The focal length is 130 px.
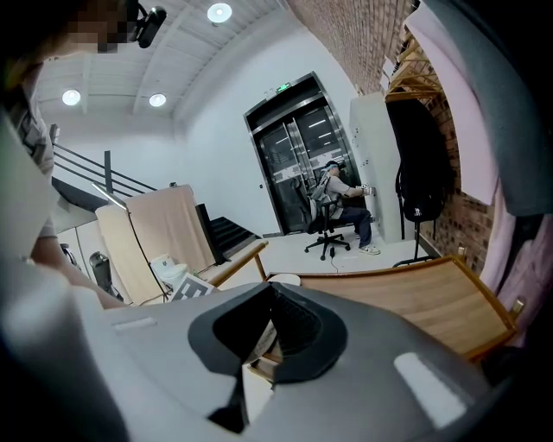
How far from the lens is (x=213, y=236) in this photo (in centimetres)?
245.5

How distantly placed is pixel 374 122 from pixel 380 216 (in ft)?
3.88

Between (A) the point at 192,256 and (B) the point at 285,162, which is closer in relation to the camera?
(A) the point at 192,256

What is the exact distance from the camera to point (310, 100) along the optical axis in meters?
1.99

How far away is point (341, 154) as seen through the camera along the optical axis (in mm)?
2239

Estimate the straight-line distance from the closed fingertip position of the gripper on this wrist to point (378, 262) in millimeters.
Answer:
1614

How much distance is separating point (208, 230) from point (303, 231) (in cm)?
206.1

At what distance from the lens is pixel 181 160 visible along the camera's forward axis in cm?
371.9

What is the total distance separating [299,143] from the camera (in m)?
2.53

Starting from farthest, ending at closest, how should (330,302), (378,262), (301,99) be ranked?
(301,99), (378,262), (330,302)

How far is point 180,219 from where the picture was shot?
7.039ft

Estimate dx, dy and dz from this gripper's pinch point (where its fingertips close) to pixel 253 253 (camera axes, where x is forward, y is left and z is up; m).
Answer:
(0.351, 0.065, -0.071)

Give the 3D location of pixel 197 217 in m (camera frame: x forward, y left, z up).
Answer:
(2.409, 1.535, 0.022)

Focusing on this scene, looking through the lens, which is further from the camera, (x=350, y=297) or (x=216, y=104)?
(x=216, y=104)

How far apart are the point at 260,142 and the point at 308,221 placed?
2.33m

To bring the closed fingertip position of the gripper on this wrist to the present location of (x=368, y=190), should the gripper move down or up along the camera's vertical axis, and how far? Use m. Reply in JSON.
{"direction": "up", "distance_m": 0.435}

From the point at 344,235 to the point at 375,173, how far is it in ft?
3.79

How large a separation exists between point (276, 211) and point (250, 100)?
9.103 ft

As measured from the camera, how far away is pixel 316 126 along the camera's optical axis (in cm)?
227.6

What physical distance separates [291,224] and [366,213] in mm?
1880

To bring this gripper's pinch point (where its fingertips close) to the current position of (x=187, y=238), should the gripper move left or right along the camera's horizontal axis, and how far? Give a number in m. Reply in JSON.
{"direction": "left", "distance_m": 1.622}

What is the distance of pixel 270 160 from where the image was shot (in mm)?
2899

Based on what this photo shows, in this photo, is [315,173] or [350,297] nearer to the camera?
[350,297]

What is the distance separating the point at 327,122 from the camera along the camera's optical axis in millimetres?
2159

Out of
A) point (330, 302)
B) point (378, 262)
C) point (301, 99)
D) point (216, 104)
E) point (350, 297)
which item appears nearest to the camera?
point (330, 302)

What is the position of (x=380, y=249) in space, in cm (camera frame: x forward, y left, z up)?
(134.7, -134.4, -37.8)

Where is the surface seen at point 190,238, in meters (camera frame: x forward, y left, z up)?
(2.241, 1.594, -0.378)
